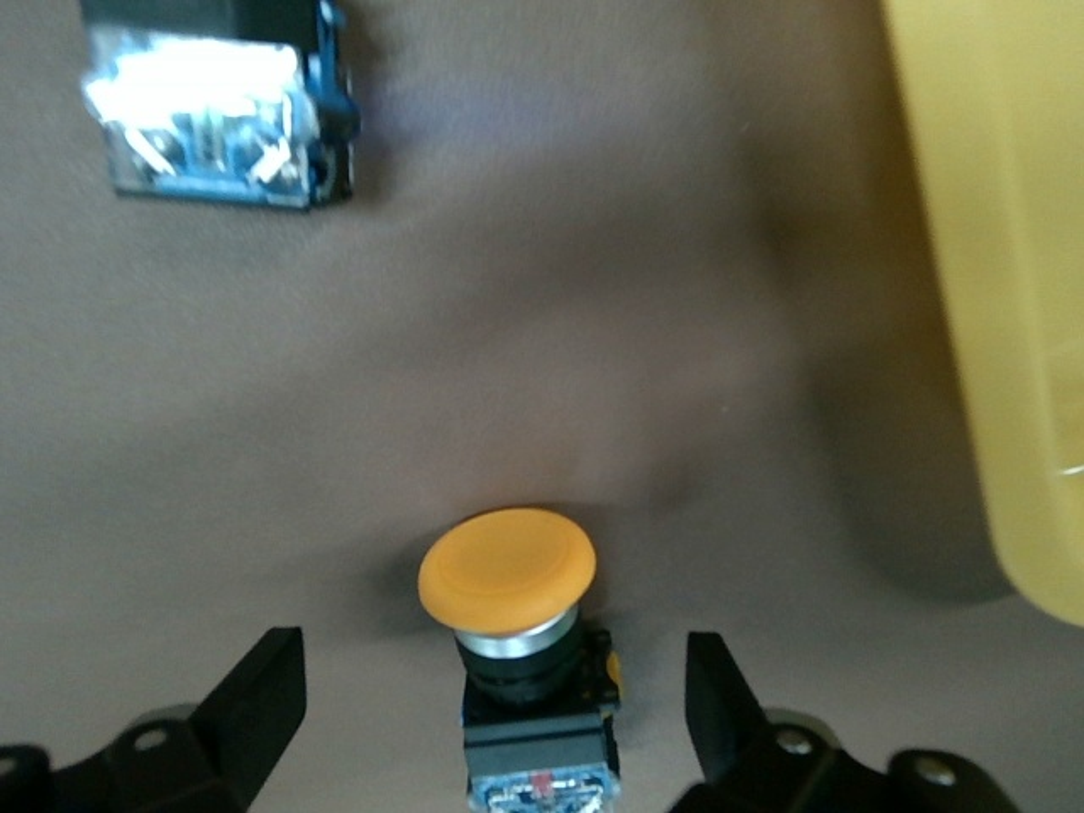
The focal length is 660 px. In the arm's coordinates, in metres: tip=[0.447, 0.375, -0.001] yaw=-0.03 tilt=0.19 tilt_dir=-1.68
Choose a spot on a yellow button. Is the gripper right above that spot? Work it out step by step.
Yellow button: pixel (510, 568)
Going straight down, the gripper lands at: (503, 647)
Gap right in the picture ≈ 0.004 m
Gap up in the picture ≈ 0.033 m
Picture right, in the arm's axes = (cos(yaw), sin(yaw)) = (cos(-0.03), sin(-0.03)) = (1.000, -0.030)
Picture up, in the arm's axes = (-sin(yaw), cos(yaw)) = (0.030, 1.000)
Move = gap right × picture right + gap up × picture up = 0.004 × (1.000, -0.030) + 0.033 × (0.030, 1.000) = (0.005, 0.033) m
New position = tip + move = (0.447, 0.375) + (0.005, 0.033) = (0.452, 0.408) m
Length of the move = √(0.005² + 0.033²) = 0.033 m
Lined up (within 0.02 m)? 0.033 ≥ 0.02, so no
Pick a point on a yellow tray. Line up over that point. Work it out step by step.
Yellow tray: pixel (969, 105)
Going straight down, the gripper lands at: (503, 647)
Gap right in the picture ≈ 0.078 m
Gap up in the picture ≈ 0.120 m
Picture right, in the arm's axes = (cos(yaw), sin(yaw)) = (cos(-0.03), sin(-0.03)) = (1.000, -0.030)
Picture up, in the arm's axes = (-sin(yaw), cos(yaw)) = (0.030, 1.000)
Move = gap right × picture right + gap up × picture up = 0.078 × (1.000, -0.030) + 0.120 × (0.030, 1.000) = (0.082, 0.118) m
New position = tip + move = (0.447, 0.375) + (0.082, 0.118) = (0.529, 0.493) m
Length of the move = √(0.082² + 0.118²) = 0.144 m
Lined up already (within 0.02 m)? 0.144 ≥ 0.02, so no
